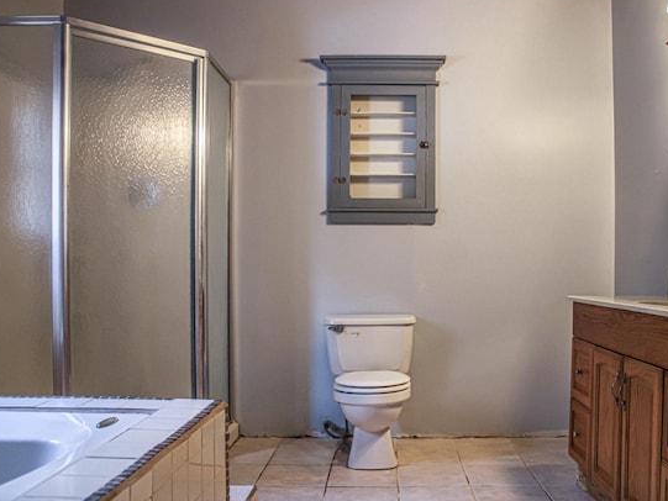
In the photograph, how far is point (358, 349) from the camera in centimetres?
261

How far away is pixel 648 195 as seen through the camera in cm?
242

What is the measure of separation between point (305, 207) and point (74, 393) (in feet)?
4.55

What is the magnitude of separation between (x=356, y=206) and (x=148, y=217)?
104 centimetres

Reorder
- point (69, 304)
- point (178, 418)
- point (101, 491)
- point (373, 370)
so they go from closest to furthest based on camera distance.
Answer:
point (101, 491) < point (178, 418) < point (69, 304) < point (373, 370)

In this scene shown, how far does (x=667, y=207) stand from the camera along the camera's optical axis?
2265mm

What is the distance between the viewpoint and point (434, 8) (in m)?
2.83

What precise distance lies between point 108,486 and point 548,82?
2.79 metres

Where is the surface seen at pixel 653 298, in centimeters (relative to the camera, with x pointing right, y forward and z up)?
(133, 213, -20)

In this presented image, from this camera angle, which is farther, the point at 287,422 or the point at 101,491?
the point at 287,422

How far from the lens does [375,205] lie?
2809 mm

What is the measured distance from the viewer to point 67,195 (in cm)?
214

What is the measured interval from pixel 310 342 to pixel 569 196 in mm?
1615

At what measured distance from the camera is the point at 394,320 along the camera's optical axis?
2.63 metres

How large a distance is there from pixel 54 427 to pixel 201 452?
388mm

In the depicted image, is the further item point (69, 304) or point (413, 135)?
point (413, 135)

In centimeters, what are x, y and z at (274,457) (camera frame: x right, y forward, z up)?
(-29, 258, -101)

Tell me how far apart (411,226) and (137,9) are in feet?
6.31

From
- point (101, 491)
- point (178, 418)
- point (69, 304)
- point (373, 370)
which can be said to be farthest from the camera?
point (373, 370)

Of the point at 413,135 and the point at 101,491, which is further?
the point at 413,135

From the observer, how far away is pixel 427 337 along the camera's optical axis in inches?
111

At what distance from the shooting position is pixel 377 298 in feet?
9.33

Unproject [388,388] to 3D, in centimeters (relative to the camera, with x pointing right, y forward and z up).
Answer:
(24, 234, -61)
